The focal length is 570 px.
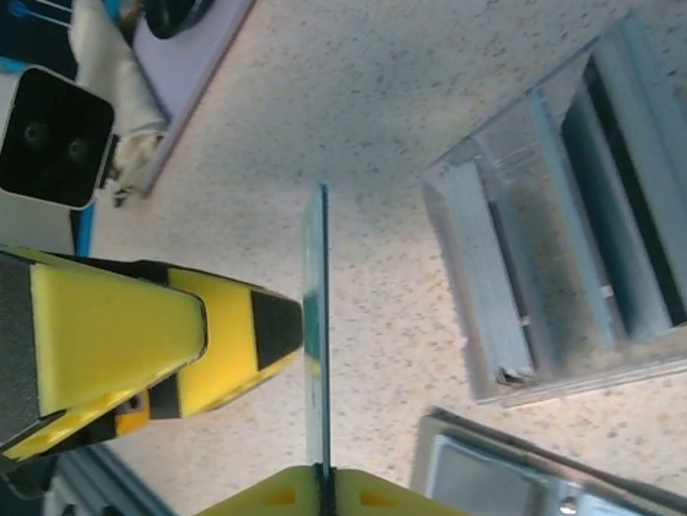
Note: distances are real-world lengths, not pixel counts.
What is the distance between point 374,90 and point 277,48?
0.380 ft

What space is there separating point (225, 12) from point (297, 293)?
0.833 ft

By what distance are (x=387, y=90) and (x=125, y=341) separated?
250 mm

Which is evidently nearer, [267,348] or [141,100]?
[267,348]

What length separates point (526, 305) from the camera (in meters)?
0.210

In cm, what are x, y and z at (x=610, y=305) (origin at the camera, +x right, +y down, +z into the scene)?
(8.0, 1.4, 17.2)

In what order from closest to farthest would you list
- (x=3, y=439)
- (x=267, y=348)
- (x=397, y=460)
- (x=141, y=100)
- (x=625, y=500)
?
1. (x=3, y=439)
2. (x=267, y=348)
3. (x=625, y=500)
4. (x=397, y=460)
5. (x=141, y=100)

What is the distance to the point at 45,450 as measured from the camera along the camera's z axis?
0.497ft

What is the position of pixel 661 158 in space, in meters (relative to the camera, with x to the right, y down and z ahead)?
(0.086, -0.027, 0.157)

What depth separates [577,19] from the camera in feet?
0.843

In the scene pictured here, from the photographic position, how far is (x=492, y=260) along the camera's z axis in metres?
0.212

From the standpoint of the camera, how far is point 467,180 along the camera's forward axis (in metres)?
0.223

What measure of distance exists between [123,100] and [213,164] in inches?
6.59

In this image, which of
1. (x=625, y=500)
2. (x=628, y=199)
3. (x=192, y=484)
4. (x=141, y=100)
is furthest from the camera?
(x=141, y=100)

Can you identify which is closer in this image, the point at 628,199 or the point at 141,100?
the point at 628,199

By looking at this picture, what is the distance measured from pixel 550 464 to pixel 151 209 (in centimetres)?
44.3

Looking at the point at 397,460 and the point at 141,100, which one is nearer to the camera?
the point at 397,460

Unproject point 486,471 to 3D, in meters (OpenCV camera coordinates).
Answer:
(0.064, 0.097, 0.253)

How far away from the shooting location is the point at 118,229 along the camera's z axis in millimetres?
611

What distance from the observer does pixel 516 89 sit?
10.86 inches

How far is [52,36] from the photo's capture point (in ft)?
2.295

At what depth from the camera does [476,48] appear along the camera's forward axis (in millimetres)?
295

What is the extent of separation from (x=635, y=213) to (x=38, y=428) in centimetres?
17.0
